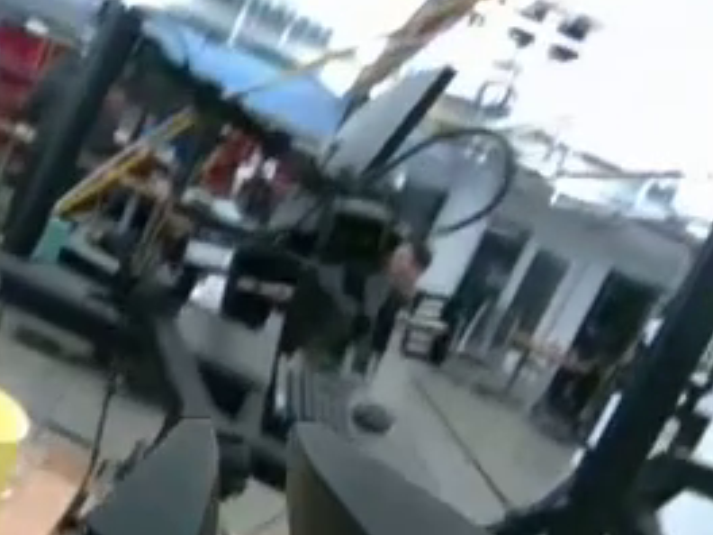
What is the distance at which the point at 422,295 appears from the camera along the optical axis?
73.3 cm

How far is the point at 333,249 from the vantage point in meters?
0.736

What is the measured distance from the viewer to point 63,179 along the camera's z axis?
1.217 metres

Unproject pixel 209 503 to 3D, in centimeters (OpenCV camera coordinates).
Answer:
(-1.4, 2.2, 7.9)

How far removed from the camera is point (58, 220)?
1.241 m

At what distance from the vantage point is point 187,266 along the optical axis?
0.999m

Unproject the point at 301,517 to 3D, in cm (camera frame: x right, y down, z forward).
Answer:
(-0.6, 2.7, 9.4)

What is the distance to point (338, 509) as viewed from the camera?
82 millimetres

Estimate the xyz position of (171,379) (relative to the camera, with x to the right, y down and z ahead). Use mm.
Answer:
(-191, 115, 883)

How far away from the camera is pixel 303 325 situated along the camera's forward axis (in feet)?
2.365

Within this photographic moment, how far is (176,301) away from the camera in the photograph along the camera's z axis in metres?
0.997

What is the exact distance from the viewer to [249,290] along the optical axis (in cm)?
72.8
